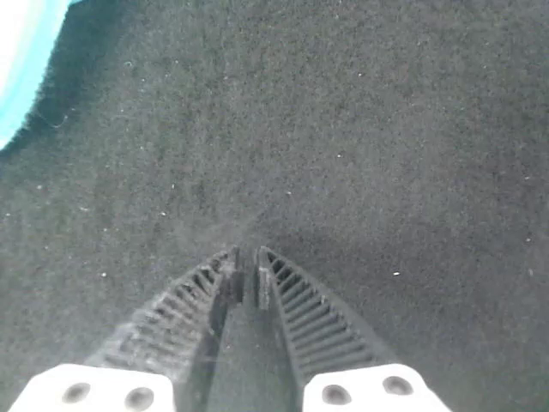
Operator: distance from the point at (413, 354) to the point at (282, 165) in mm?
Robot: About 82mm apart.
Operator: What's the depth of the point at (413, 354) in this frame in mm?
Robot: Estimated at 140mm.
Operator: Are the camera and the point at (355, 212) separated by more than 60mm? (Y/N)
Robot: Y
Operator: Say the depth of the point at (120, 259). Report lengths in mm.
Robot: The depth is 142mm.
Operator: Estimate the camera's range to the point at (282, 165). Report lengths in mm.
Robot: Its depth is about 144mm.
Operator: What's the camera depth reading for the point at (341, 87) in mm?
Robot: Around 146mm.
